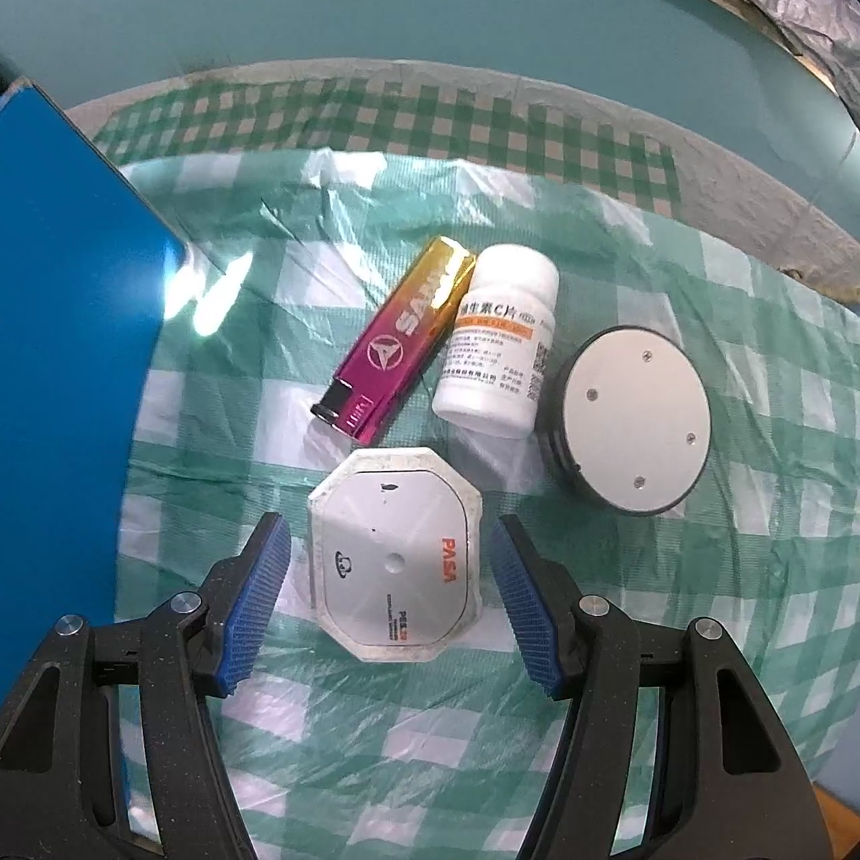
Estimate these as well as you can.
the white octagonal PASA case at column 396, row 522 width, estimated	2.0 inches
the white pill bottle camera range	4.4 inches
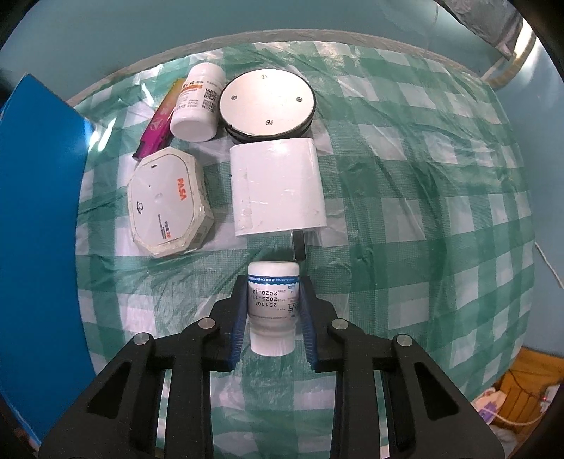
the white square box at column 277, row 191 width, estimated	1.8 inches
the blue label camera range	4.2 inches
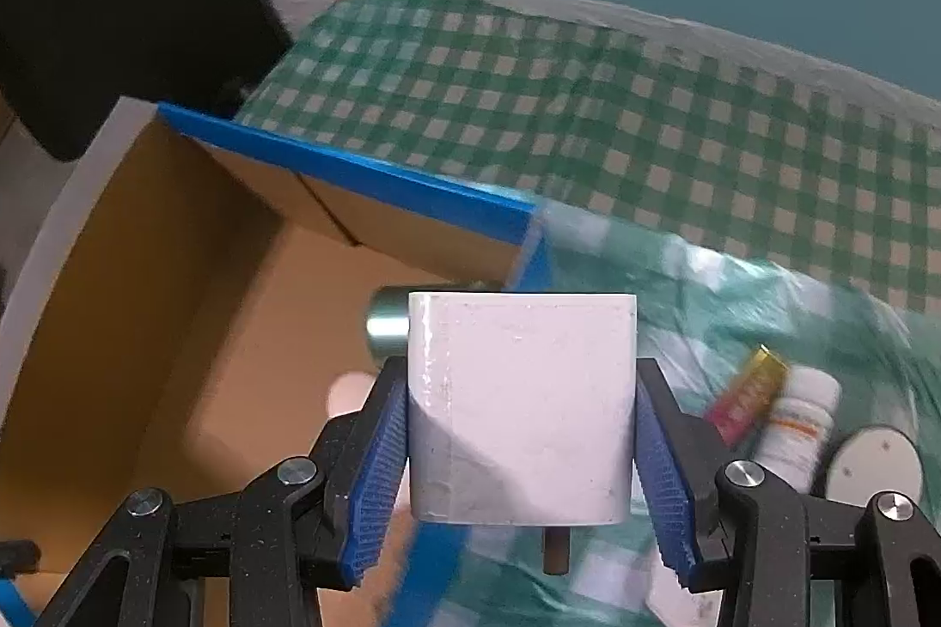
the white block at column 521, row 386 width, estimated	1.8 inches
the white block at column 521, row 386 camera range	4.2 inches
